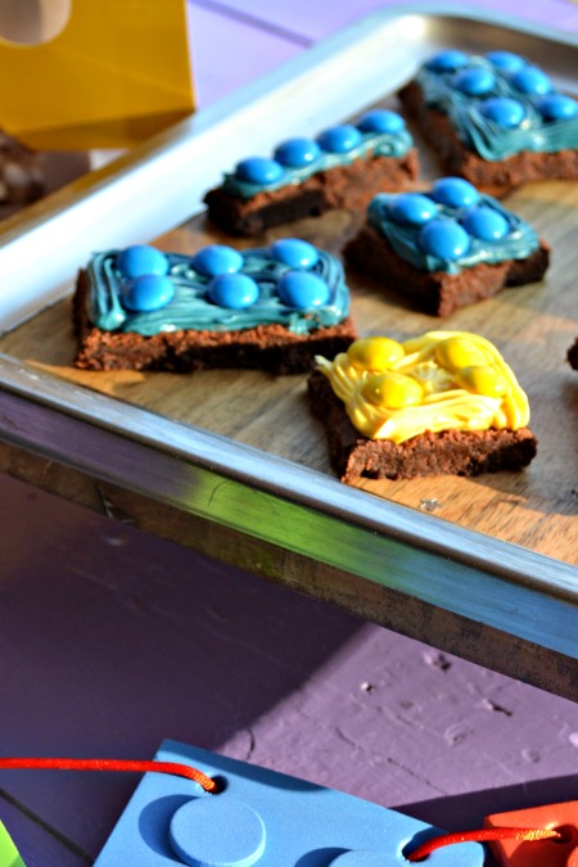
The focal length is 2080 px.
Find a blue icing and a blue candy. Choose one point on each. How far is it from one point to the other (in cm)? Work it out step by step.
Blue icing: pixel (222, 293), depth ≈ 48.9 cm
Blue candy: pixel (302, 289), depth ≈ 49.0 cm
Difference across the image ≈ 1.9 cm
Depth difference = 49.0 − 48.9 = 0.1 cm
Distance = √(difference across the image² + depth difference²) = √(1.9² + 0.1²) = 1.9 cm
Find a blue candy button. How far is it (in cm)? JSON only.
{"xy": [445, 239], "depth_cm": 51.4}
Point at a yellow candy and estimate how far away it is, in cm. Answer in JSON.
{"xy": [392, 391], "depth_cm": 45.4}
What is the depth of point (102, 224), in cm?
53.6
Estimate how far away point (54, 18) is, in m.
0.576
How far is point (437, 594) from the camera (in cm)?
41.6
